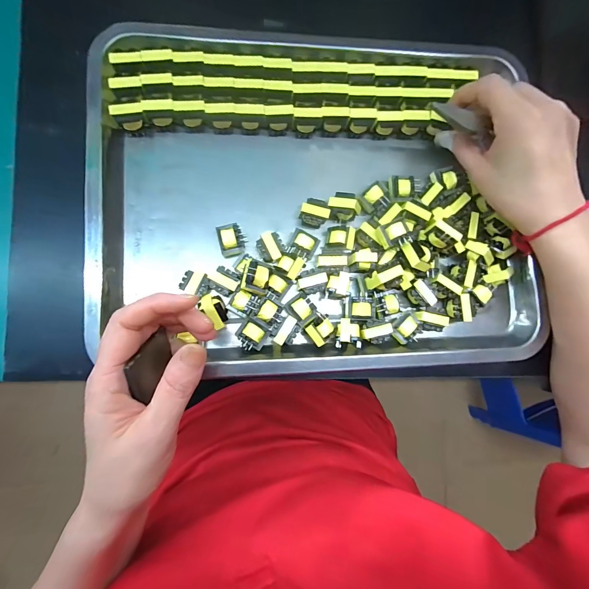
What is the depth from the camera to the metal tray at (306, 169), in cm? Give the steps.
Edge pixels: (84, 285), (542, 285)
True size parallel to the image plane ~ 39.8 cm
Size in pixels = 542 - 84 = 458 px
Focal length ~ 320 px
Depth = focal length * true size / size in pixels = 320 * 39.8 / 458 = 27.8 cm
